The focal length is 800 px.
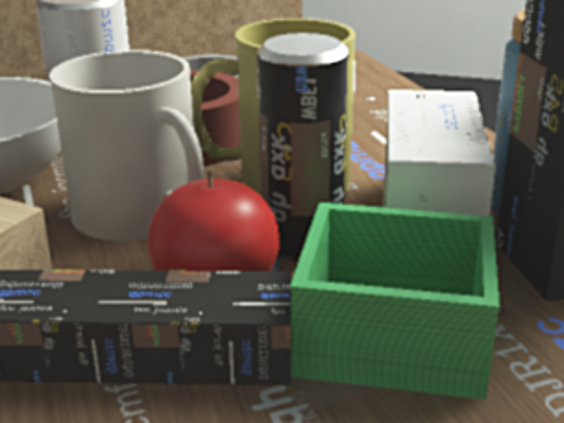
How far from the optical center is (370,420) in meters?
0.38

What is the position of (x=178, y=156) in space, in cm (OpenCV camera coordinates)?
(-6.8, -3.6, 52.7)

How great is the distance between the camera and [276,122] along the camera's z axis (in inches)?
18.35

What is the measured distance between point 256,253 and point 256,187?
151 millimetres

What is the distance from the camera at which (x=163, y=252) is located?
43.7 centimetres

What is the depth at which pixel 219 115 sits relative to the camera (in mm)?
626

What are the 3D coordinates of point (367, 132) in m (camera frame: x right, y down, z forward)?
(0.074, -0.069, 0.700)

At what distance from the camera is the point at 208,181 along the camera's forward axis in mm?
446

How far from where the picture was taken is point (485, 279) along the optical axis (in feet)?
1.26

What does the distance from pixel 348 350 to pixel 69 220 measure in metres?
0.25

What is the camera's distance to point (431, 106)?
1.795ft

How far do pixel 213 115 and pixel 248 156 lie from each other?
0.06 m

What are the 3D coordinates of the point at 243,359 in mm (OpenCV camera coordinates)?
(-19, 73, 395)

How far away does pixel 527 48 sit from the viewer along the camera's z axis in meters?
0.45

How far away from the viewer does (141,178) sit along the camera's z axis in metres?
0.52
